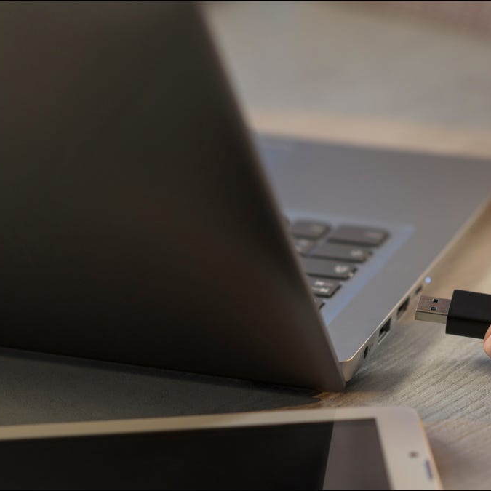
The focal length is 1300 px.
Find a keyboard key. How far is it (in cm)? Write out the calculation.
Location: (358, 235)
Edge pixels: (329, 236), (386, 236)
Apparent size = 386 − 329 = 57 px
Actual size ≈ 2.6 cm
Distance from the camera = focal length × actual size / apparent size = 1300 × 2.6 / 57 = 59.3 cm
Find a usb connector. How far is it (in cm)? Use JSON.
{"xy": [463, 312], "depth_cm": 49.5}
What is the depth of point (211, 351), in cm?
47.3
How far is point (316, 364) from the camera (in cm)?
46.8
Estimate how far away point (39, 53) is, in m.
0.403
